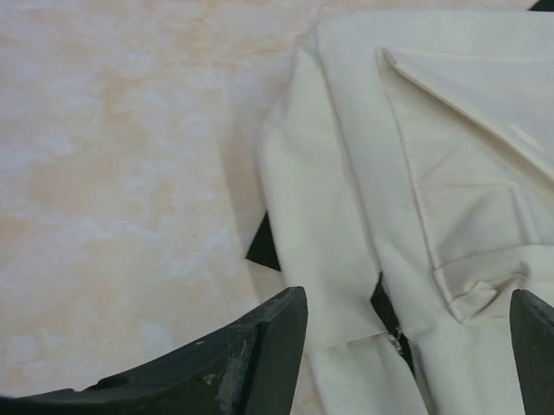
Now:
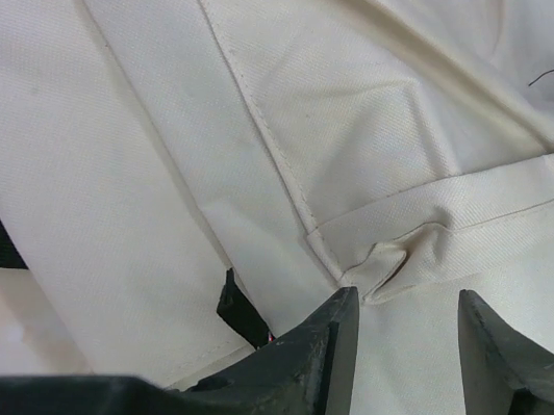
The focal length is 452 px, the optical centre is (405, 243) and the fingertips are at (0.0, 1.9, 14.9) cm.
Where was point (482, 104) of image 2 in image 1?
out of view
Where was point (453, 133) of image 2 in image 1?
[537, 218]
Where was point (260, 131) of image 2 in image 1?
[418, 203]
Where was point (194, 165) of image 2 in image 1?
[375, 217]
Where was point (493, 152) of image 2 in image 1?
out of view
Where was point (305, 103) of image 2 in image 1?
[446, 189]
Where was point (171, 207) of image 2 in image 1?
[356, 238]
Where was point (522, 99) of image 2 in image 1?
out of view
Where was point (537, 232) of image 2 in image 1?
out of view
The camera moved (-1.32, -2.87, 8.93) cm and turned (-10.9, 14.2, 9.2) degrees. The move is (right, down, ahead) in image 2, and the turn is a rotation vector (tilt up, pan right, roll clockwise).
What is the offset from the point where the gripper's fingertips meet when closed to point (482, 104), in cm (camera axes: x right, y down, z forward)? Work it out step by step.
Match in image 1: out of view, so can't triangulate
Depth ≈ 18.9 cm
Right of the camera = (x − centre x) × depth ÷ focal length = (482 − 405) × 18.9 ÷ 452 = 3.2 cm
Down from the camera = (y − centre y) × depth ÷ focal length = (104 − 243) × 18.9 ÷ 452 = -5.8 cm
From the fingertips = (right, down, depth) − fingertips = (3.2, -5.8, 18.9) − (0.0, 1.9, 14.9) = (3.2, -7.7, 4.0) cm
Between the fingers? no
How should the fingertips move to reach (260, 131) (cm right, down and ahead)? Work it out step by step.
Match in image 1: (418, 203)
Lens distortion: small
Without the rotation = (418, 203) rotated by (10.9, -14.2, -9.2) degrees = (289, 119)
Shift in x = 289 − 260 = 29 px
Pixels from centre = 289 − 405 = -116 px
Depth = (focal length × move right − pixels from centre × move ahead) ÷ shift = (452 × (-1.32) − (-116) × 8.93) ÷ 29 = (-596.64 − (-1035.88)) ÷ 29 = 439.24 ÷ 29 = 15.1 cm
Right of the camera = (x − centre x) × depth ÷ focal length = (260 − 405) × 15.1 ÷ 452 = -4.8 cm
Down from the camera = (y − centre y) × depth ÷ focal length = (131 − 243) × 15.1 ÷ 452 = -3.7 cm
From the fingertips = (right, down, depth) − fingertips = (-4.8, -3.7, 15.1) − (0.0, 1.9, 14.9) = (-4.8, -5.6, 0.2) cm
Between the fingers? no
